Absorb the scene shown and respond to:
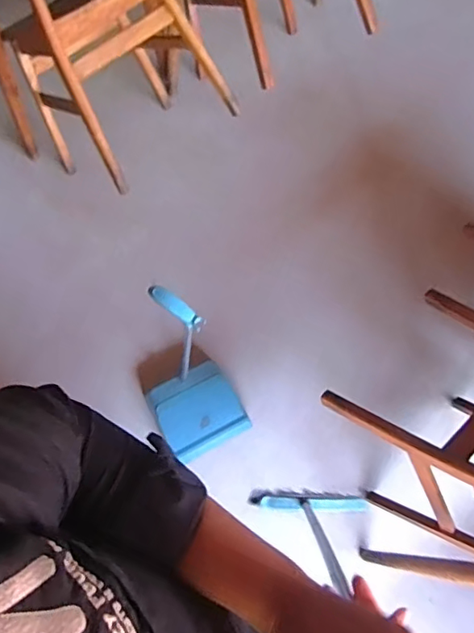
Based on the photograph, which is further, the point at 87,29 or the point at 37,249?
the point at 37,249

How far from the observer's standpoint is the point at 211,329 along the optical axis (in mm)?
2170

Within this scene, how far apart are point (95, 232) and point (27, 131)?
1.295 feet

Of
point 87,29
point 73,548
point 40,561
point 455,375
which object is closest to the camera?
point 40,561

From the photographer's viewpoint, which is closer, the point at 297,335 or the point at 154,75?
the point at 154,75

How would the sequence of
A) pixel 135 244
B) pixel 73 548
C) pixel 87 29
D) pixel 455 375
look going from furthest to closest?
1. pixel 135 244
2. pixel 455 375
3. pixel 87 29
4. pixel 73 548

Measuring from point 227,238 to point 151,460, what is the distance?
5.927 feet

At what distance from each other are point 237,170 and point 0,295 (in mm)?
980

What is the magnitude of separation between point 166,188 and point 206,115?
29.5 cm

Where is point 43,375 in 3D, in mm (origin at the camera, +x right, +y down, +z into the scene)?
(-674, 203, 1865)

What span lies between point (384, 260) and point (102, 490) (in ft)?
5.830

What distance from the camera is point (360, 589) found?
0.569m

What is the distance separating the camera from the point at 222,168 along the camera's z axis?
2.102 m

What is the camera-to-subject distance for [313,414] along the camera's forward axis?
1.704 meters

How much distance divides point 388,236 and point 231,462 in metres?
0.989

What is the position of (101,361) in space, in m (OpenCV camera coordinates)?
(-0.481, 0.158, 1.911)

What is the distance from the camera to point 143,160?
6.525 feet

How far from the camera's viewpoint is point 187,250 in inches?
83.64

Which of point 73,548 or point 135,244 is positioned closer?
point 73,548

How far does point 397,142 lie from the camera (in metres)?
2.022

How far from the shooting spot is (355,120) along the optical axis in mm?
2067

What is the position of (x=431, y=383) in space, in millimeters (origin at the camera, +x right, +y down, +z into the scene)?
(626, 216, 1804)

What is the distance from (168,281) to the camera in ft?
6.840
